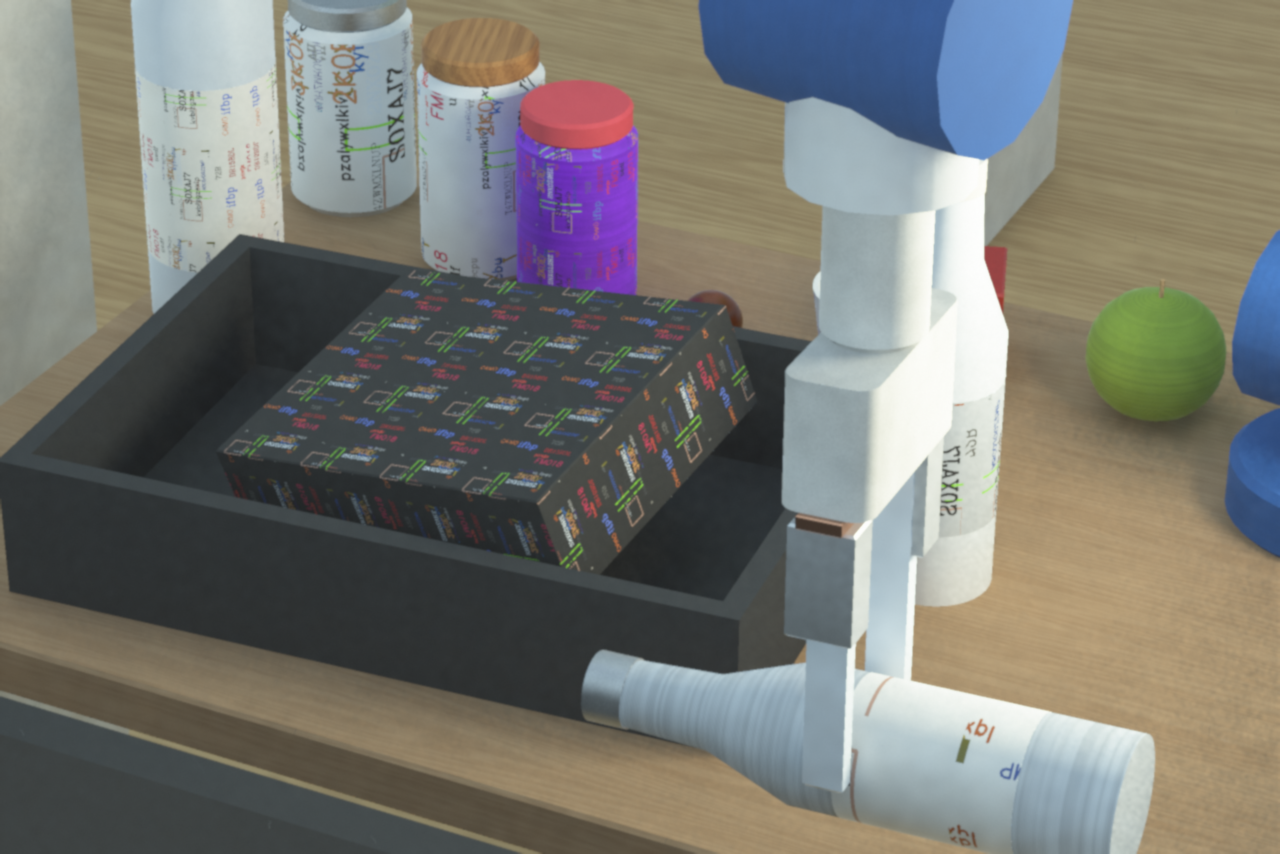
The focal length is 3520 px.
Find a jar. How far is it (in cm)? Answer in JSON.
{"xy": [577, 187], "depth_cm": 191.9}
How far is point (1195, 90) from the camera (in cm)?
380.0
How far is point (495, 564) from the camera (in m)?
1.62
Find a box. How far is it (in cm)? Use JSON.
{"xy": [500, 416], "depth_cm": 168.4}
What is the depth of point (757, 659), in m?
1.62
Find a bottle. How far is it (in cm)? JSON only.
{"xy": [902, 754], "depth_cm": 138.4}
